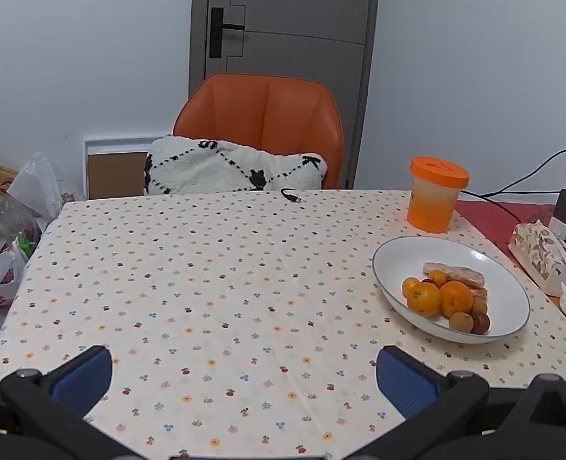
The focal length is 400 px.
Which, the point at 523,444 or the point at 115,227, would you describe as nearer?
the point at 523,444

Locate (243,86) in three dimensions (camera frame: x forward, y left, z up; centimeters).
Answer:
(111.5, 10.8, 41.9)

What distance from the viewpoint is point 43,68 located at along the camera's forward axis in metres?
1.445

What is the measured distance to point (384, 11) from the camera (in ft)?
5.519

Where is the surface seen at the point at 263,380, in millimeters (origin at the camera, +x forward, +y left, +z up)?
(337, 16, -132)

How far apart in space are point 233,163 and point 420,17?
1.100m

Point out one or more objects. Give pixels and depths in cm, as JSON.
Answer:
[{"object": "white plate", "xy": [499, 266], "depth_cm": 48.6}, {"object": "orange lidded cup", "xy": [437, 193], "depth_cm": 61.2}, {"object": "orange chair", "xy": [267, 131], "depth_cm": 113.6}]

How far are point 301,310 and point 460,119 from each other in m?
1.208

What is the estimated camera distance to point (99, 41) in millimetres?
1481

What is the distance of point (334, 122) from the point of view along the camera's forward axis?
1.056 meters

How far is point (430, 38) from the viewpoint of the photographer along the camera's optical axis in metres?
1.413

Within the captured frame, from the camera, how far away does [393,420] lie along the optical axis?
30.6 centimetres

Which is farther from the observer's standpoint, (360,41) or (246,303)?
(360,41)

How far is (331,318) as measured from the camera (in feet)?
1.386

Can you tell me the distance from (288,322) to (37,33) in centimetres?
172.2

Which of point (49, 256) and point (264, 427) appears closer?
point (264, 427)

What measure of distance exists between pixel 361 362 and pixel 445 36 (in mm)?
1404

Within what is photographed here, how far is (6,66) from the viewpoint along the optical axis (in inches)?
53.99
